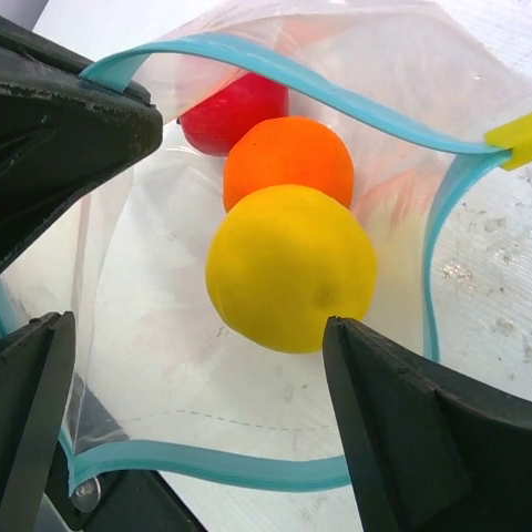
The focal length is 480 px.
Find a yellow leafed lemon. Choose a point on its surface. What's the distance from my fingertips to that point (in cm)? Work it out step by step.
Where the fingertips would meet: at (198, 324), depth: about 14.9 cm
Yellow leafed lemon: at (292, 266), depth: about 19.7 cm
Forward = object depth - fingertip depth = 19.7 - 14.9 = 4.8 cm
Right of the fingertips: about 3.7 cm
Down from the fingertips: about -1.8 cm
Distance = sqrt(forward^2 + right^2 + down^2) = sqrt(4.8^2 + 3.7^2 + (-1.8)^2) = 6.3 cm
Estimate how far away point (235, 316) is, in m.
0.21
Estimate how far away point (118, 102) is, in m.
0.11
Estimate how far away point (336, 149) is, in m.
0.26
